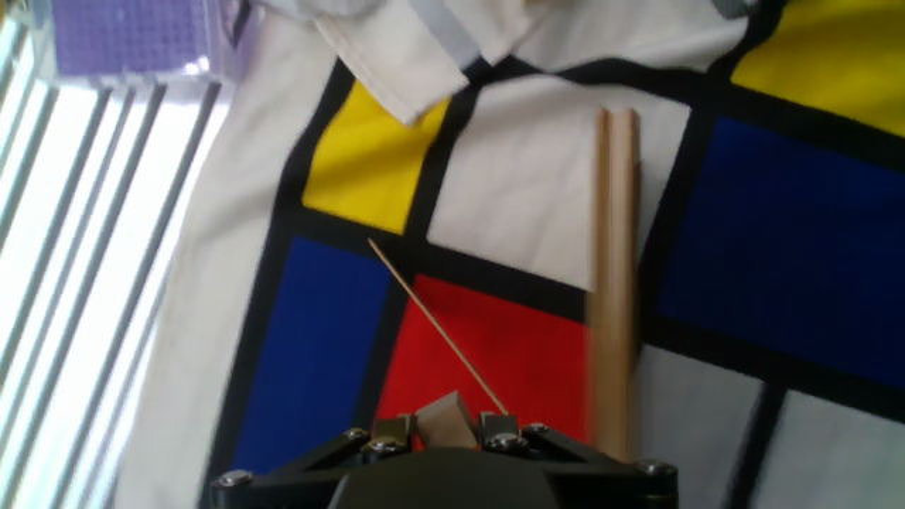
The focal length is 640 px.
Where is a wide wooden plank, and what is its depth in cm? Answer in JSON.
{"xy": [614, 283], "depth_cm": 25.2}
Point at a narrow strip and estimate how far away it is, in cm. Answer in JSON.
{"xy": [437, 325], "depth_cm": 50.8}
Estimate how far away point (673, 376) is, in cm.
50.9
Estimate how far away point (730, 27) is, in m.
0.468
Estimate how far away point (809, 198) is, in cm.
49.6
